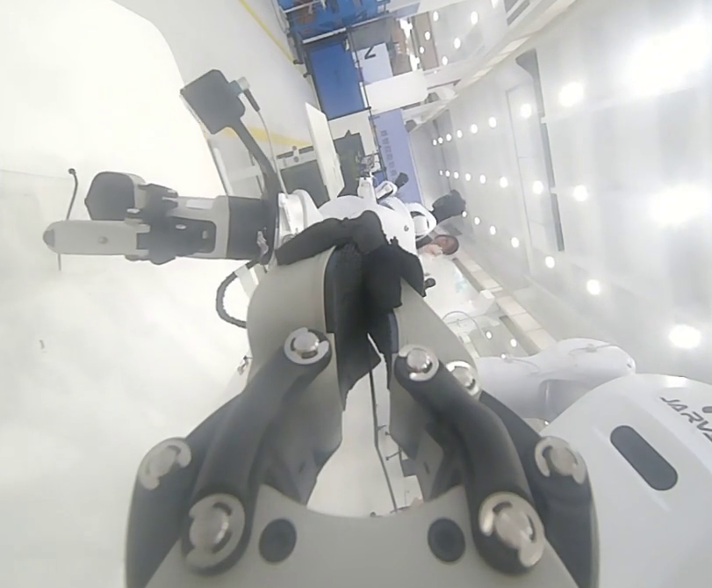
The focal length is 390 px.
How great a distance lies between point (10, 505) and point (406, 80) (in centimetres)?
721.4

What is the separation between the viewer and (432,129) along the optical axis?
6948 millimetres

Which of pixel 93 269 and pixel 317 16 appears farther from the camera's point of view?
pixel 317 16

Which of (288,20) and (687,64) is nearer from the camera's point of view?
(687,64)

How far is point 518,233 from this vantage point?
6.917 metres

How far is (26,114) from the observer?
38.8cm

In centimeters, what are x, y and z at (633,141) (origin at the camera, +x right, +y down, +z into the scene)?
(340.0, -187.1, 448.5)

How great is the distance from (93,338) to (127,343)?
4.7cm

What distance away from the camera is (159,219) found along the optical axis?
29.0 cm

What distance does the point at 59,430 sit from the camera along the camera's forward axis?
1.173 ft

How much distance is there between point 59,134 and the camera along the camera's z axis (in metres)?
0.423

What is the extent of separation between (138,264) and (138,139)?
0.645ft

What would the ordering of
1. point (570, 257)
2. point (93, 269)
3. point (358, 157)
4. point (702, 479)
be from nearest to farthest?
point (702, 479), point (93, 269), point (358, 157), point (570, 257)

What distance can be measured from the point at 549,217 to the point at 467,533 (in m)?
6.996

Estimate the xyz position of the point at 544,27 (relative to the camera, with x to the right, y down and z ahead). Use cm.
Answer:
(280.1, -394.6, 533.1)

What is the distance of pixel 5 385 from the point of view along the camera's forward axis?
0.322 metres

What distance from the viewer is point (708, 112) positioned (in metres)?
3.636
